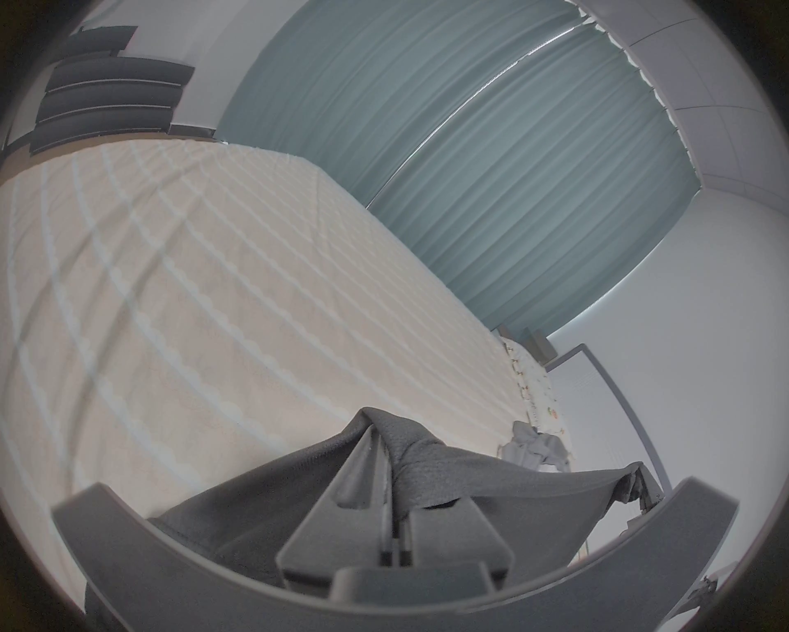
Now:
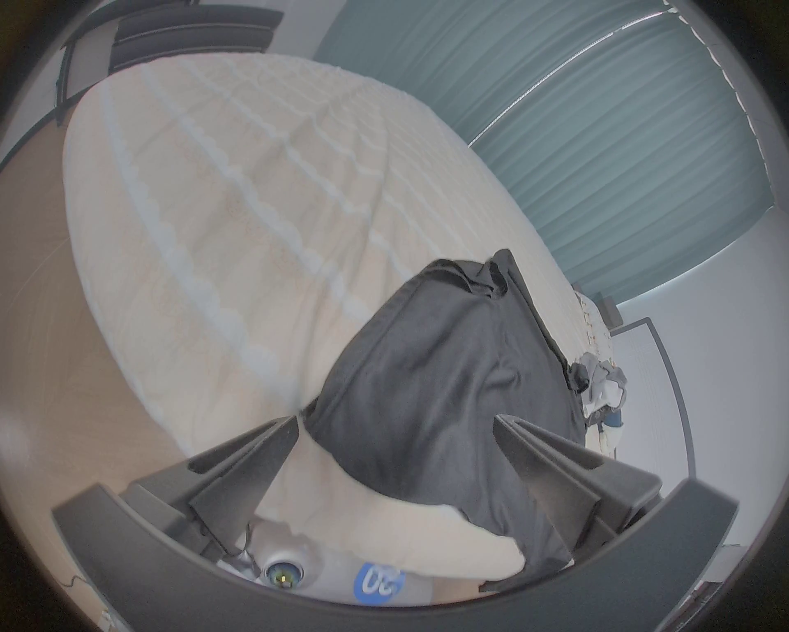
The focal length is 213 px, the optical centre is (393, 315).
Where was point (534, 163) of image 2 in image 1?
[440, 212]
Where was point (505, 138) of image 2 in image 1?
[408, 190]
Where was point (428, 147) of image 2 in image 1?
[260, 231]
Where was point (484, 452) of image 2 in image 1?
out of view
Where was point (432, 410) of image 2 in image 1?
out of view
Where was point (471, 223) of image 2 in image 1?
[281, 356]
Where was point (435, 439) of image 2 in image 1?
out of view
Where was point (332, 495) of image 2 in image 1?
out of view
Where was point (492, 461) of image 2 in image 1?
out of view
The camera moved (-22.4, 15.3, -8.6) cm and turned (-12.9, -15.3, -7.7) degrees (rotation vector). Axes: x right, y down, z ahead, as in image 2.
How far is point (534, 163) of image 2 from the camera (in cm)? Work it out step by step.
Same point in image 1: (440, 212)
Lens distortion: too large to triangulate
Depth: about 106.9 cm
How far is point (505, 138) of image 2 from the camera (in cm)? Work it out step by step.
Same point in image 1: (408, 190)
Lens distortion: too large to triangulate
Depth: about 105.5 cm
